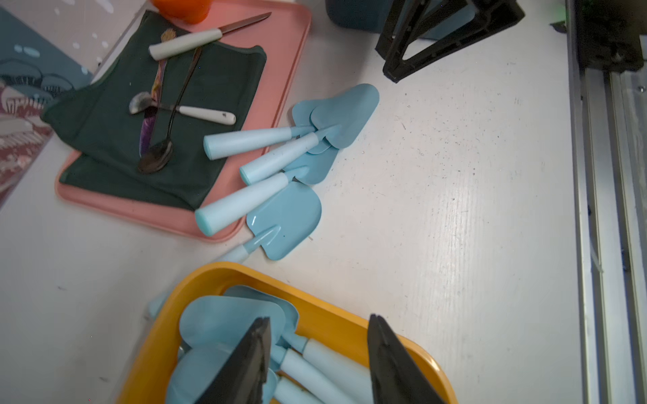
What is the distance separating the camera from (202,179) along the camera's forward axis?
0.952 ft

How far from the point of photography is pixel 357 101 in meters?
0.30

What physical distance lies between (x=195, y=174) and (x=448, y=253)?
32.0 centimetres

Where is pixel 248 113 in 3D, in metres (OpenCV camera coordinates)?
(-0.103, -0.112, 0.329)

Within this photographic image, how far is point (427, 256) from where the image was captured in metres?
0.26

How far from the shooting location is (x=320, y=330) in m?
0.22

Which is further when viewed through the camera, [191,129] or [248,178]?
[191,129]

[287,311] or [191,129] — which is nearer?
[287,311]

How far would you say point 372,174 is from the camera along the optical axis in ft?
0.96

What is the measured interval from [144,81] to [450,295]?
50.4 cm

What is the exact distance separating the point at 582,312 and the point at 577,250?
6.0 cm

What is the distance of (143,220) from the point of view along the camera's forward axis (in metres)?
0.28

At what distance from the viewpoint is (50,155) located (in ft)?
1.09

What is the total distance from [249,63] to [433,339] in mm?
412

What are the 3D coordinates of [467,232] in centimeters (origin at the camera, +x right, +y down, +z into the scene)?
(17.1, 3.9, 26.2)

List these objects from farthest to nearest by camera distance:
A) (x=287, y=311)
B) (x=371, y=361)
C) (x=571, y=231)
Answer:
(x=571, y=231), (x=287, y=311), (x=371, y=361)

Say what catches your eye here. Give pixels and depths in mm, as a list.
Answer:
- pink tray (286, 69): 350 mm
- yellow storage box (332, 314): 186 mm

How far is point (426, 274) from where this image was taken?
0.824 ft
